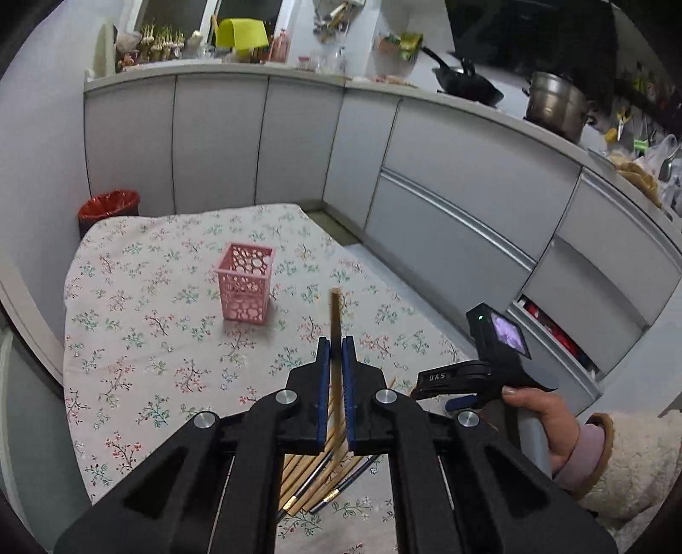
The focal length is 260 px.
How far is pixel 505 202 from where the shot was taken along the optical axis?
66.1 cm

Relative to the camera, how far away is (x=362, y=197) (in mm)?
1196

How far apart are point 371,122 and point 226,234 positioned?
2.799 ft

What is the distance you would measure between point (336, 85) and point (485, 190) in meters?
0.891

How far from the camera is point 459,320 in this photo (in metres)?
0.929

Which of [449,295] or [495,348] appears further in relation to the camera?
[449,295]

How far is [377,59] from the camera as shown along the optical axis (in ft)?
3.984

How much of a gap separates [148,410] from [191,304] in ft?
0.658

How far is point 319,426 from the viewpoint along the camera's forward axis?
0.070 metres

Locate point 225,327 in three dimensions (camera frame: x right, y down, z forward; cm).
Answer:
(-17.5, 7.2, 38.1)

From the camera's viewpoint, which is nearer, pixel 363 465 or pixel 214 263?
pixel 363 465

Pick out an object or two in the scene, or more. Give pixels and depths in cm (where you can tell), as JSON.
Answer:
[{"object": "red-lined bin", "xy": [109, 209]}, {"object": "floral tablecloth", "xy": [141, 341], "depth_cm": 31.2}, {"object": "wooden chopstick", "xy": [336, 315], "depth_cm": 13.0}, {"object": "pink perforated holder", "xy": [246, 282], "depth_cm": 34.6}]

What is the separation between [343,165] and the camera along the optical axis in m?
1.237

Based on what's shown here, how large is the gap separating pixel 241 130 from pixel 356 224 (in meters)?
0.718

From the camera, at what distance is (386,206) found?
3.562ft

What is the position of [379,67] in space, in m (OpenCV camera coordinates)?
(0.270, -1.383, 1.261)

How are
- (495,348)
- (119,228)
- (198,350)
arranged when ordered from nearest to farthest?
1. (495,348)
2. (198,350)
3. (119,228)

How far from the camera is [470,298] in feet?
2.822
